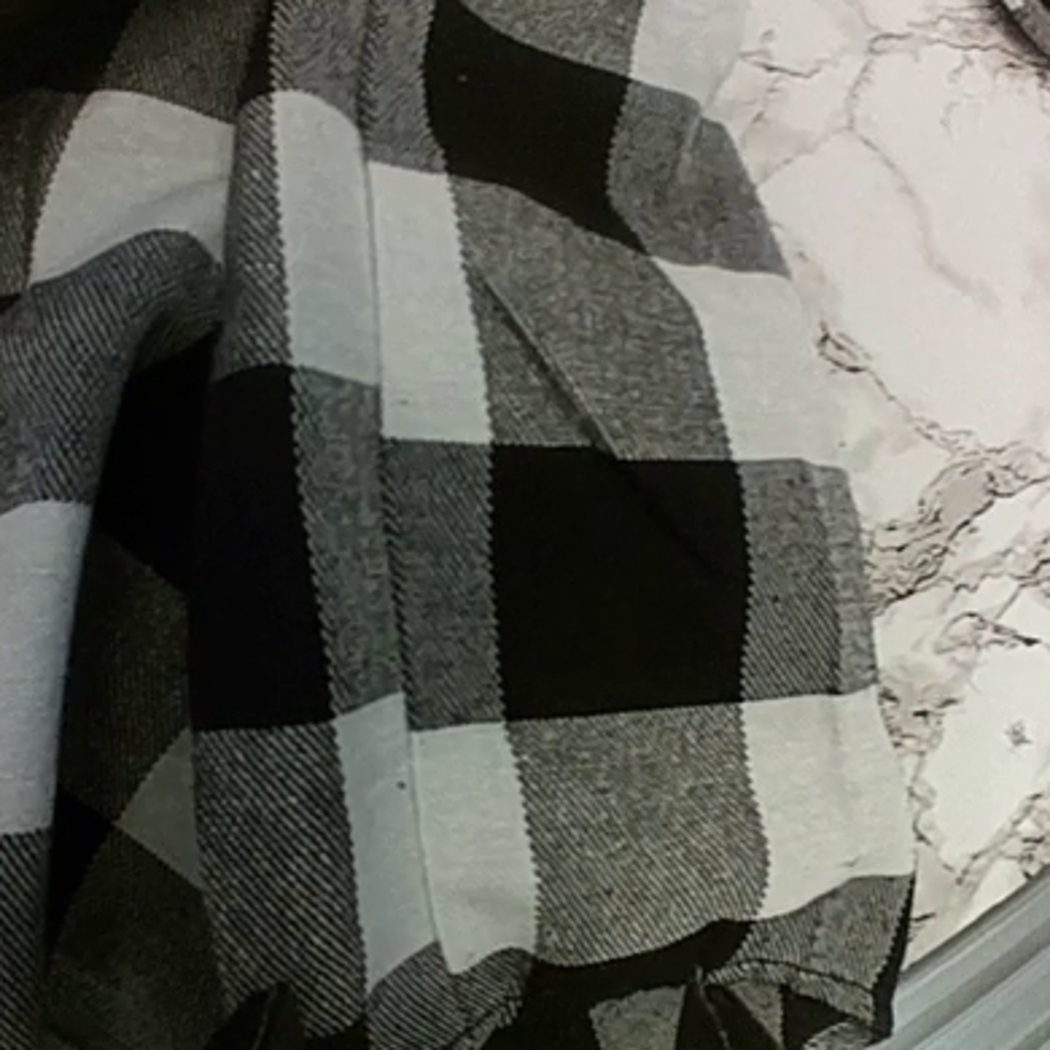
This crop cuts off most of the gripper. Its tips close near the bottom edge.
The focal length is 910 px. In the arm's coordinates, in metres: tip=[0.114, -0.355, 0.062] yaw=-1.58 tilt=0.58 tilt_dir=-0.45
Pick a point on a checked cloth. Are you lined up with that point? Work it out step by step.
Checked cloth: at (230, 510)
Spot straight below the gripper: (442, 963)
Error right in the image ≈ -0.027 m
Error up in the image ≈ 0.060 m
Image right, in the arm's axes = (cos(yaw), sin(yaw)) = (cos(-1.58), sin(-1.58)) = (-0.009, -1.000)
Image up, in the arm's axes = (-sin(yaw), cos(yaw)) = (1.000, -0.009)
Move = error right × image right + error up × image up = -0.027 × (-0.009, -1.000) + 0.060 × (1.000, -0.009) = (0.060, 0.026) m
Target = tip + move = (0.114, -0.355) + (0.060, 0.026) = (0.174, -0.329) m
Distance to move = √(0.060² + 0.026²) = 0.065 m
Lined up (within 0.02 m)? 0.065 ≥ 0.02, so no
